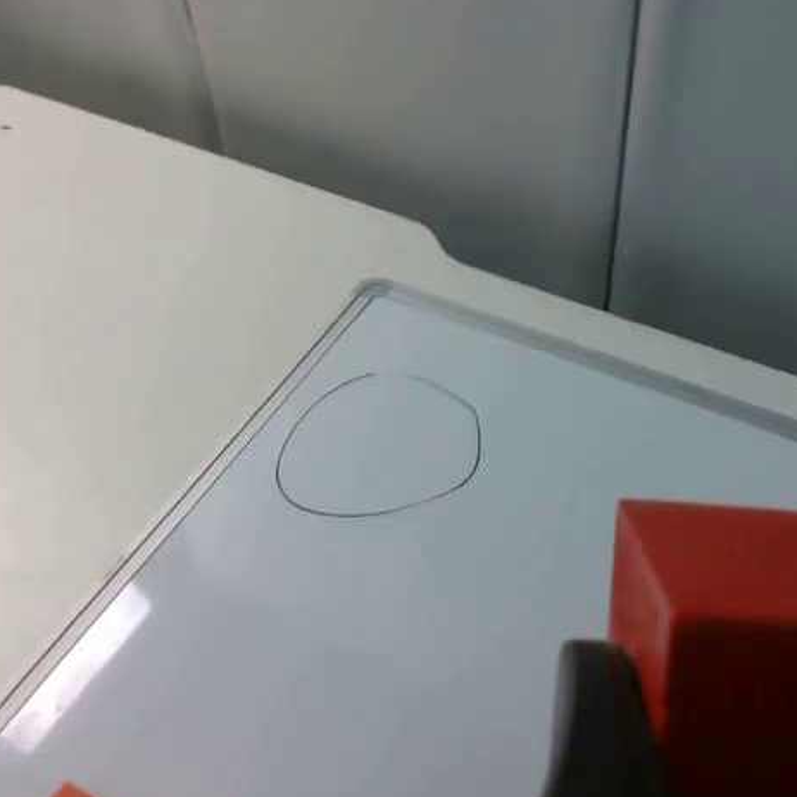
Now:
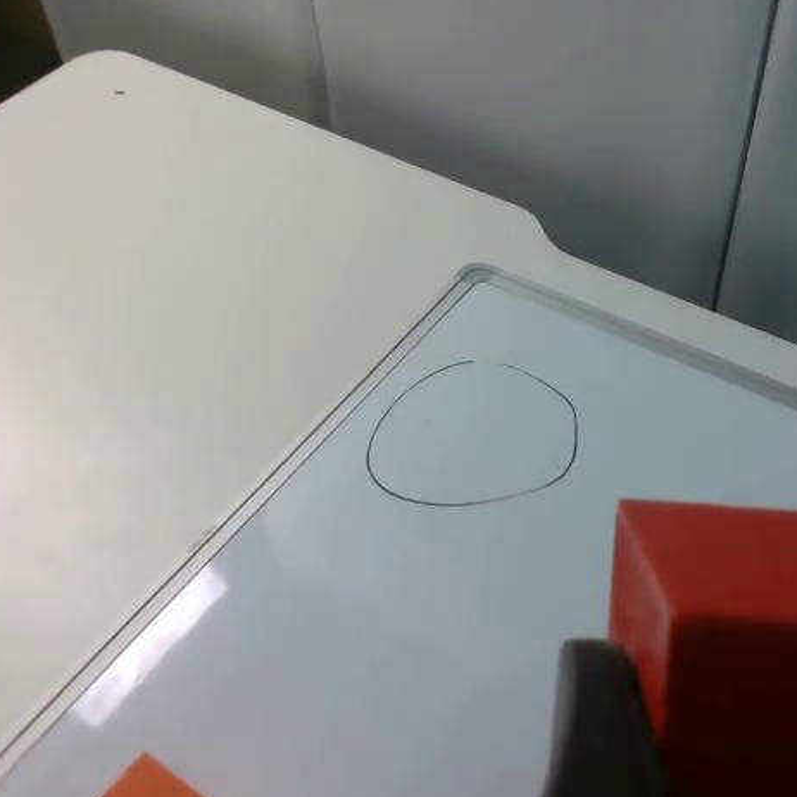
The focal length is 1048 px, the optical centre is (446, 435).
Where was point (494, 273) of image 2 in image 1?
[391, 287]
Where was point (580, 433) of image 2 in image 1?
[483, 437]
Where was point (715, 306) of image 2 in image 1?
[606, 306]
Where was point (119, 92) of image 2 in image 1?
[5, 127]
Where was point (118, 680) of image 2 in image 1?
[37, 714]
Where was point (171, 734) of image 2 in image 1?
[95, 763]
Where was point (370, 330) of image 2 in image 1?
[272, 349]
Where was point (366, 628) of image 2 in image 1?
[285, 643]
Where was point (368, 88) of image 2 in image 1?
[256, 111]
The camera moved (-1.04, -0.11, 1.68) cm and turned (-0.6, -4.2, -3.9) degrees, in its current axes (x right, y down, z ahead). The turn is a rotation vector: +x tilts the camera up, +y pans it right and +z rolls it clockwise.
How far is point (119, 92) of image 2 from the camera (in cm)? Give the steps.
In image 1: (5, 127)
Lens distortion: small
Corrected for the turn = (5, 127) rotated by (0.6, 4.2, 3.9) degrees = (113, 97)
Disparity in x = 113 − 119 = -6 px, too small to triangulate
Depth ≈ 96.6 cm
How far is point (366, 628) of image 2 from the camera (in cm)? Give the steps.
In image 1: (285, 643)
Lens distortion: small
Corrected for the turn = (285, 643) rotated by (0.6, 4.2, 3.9) degrees = (350, 621)
Disparity in x = 350 − 366 = -16 px
Pixels from centre = 350 − 446 = -96 px
Depth = (focal length × move right − pixels from centre × move ahead) / disparity = (1048 × (-1.04) − (-96) × 1.68) / (-16) = (-1089.92 − (-161.28)) / (-16) = -928.64 / (-16) = 58.0 cm
